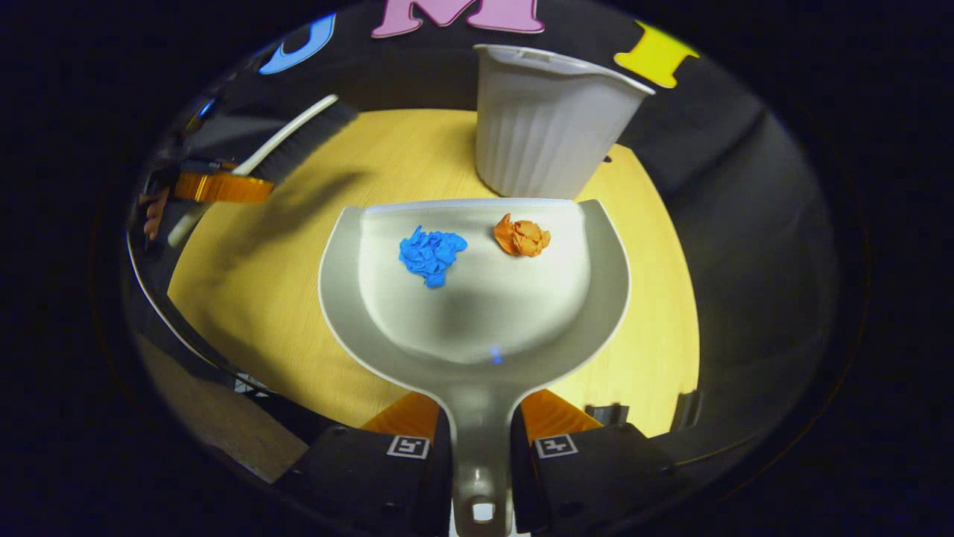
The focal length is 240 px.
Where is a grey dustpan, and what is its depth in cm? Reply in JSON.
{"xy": [477, 328], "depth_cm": 16.0}
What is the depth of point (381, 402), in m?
0.197
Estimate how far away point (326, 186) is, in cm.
33.2
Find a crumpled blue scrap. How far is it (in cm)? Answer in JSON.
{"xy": [431, 253], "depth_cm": 17.7}
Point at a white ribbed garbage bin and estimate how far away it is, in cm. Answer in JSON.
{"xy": [548, 130], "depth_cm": 18.9}
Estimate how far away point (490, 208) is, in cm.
18.1
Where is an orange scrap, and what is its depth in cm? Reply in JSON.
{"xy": [522, 236], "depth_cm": 17.1}
